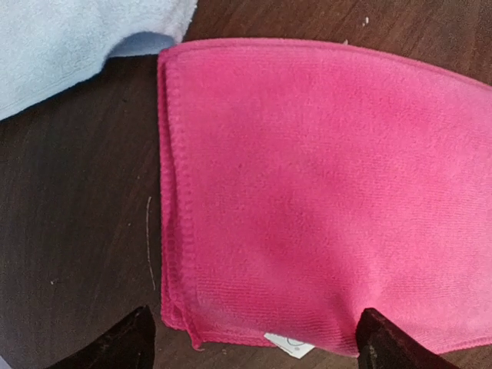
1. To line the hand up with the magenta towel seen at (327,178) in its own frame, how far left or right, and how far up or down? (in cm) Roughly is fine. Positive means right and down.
+3, -5
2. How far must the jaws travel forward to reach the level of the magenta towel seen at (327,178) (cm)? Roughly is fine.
4
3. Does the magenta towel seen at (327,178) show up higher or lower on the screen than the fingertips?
higher
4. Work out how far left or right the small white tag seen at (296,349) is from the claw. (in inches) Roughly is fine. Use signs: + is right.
+1
